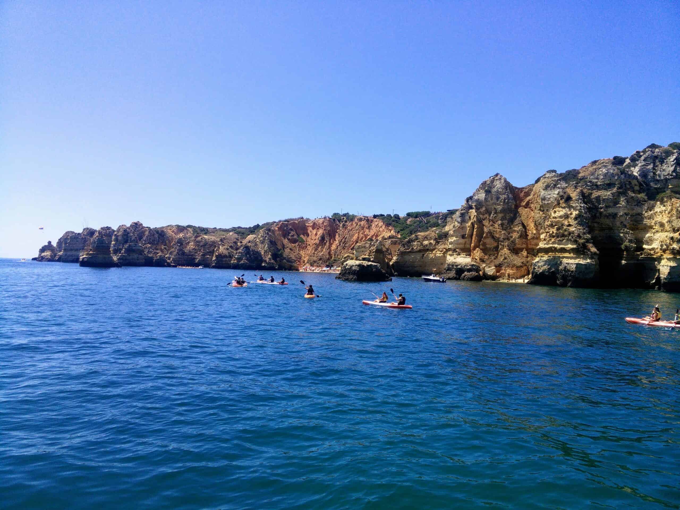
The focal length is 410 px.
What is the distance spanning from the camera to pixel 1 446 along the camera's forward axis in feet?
25.2

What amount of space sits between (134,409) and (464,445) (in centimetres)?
737

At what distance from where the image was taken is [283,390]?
36.6 feet

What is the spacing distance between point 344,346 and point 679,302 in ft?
107

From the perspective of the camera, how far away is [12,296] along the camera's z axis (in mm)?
33812

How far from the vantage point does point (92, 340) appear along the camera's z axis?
17.1 meters

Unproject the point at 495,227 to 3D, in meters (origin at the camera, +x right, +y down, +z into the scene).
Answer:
(24.92, -4.41, 66.19)

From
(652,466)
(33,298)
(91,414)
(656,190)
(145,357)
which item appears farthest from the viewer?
(656,190)

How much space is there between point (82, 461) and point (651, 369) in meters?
16.8

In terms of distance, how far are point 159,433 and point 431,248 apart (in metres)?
67.7

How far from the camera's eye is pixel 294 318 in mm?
25047

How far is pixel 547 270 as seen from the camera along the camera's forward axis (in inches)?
2034

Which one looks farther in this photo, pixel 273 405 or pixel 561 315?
pixel 561 315

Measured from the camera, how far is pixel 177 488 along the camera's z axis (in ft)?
21.4

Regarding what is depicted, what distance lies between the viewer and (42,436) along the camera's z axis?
8164 millimetres

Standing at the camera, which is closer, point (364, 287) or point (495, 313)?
point (495, 313)

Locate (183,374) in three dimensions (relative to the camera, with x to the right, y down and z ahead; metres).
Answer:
(-4.71, 3.60, 12.38)

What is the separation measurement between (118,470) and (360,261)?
2009 inches

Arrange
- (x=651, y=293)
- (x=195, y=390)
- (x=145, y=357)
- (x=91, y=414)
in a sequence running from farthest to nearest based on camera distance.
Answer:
(x=651, y=293) → (x=145, y=357) → (x=195, y=390) → (x=91, y=414)

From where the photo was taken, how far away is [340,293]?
139 ft

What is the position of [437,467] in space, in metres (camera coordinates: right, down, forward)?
(1.73, 3.78, 7.32)

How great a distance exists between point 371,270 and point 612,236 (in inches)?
1181
